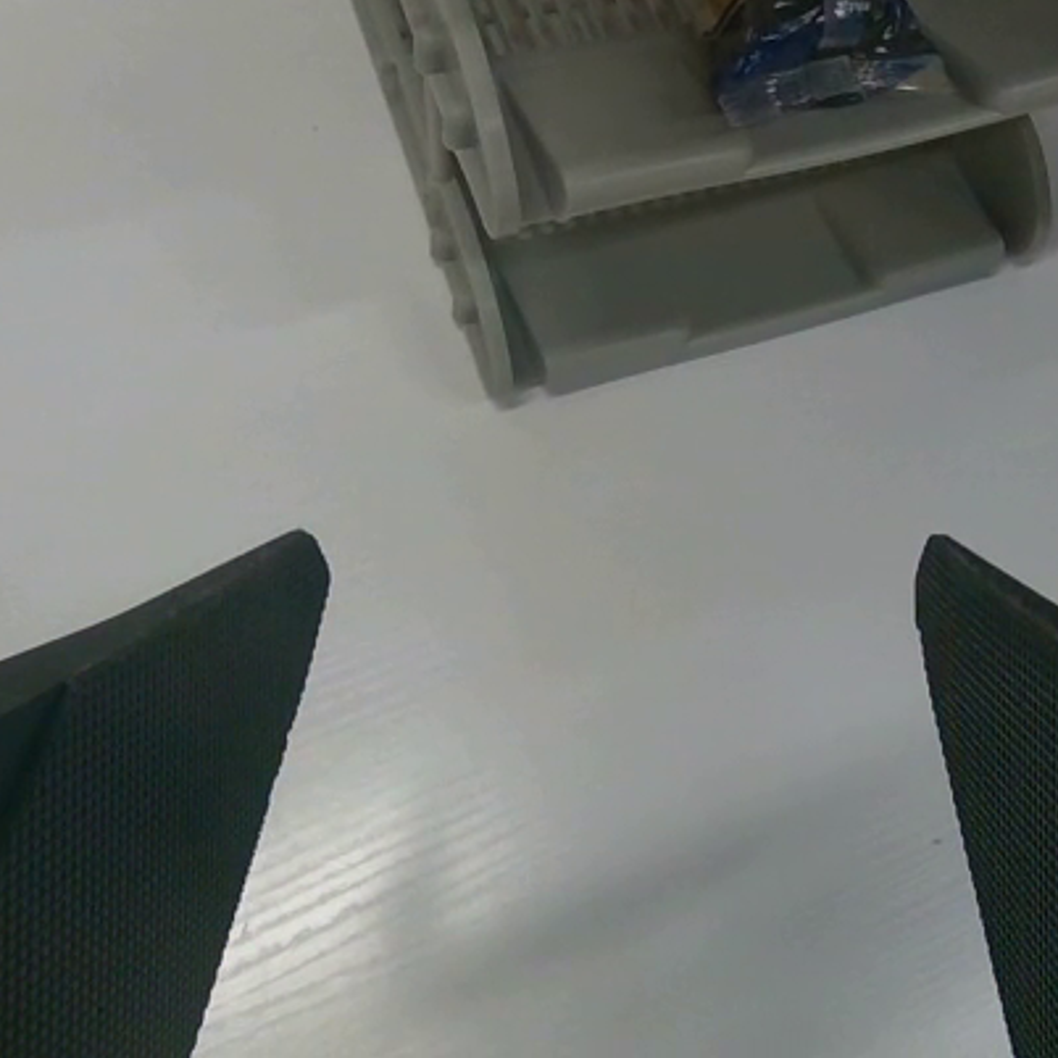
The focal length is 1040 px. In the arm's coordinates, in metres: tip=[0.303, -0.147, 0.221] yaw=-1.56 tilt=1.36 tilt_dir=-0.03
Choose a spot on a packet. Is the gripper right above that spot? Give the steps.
Packet: at (804, 22)
Going straight down, the gripper lands at: (541, 780)
Error right in the picture: about 0.062 m
Error up in the picture: about 0.203 m
Picture right, in the arm's axes = (cos(yaw), sin(yaw)) = (cos(-1.56), sin(-1.56)) = (0.011, -1.000)
Picture up, in the arm's axes = (-sin(yaw), cos(yaw)) = (1.000, 0.011)
Move = error right * picture right + error up * picture up = 0.062 * (0.011, -1.000) + 0.203 * (1.000, 0.011) = (0.204, -0.060) m
Goal = tip + move = (0.303, -0.147) + (0.204, -0.060) = (0.507, -0.207) m
Length of the move = sqrt(0.204^2 + (-0.060)^2) = 0.213 m
Lined up (within 0.02 m)? 0.213 >= 0.02, so no
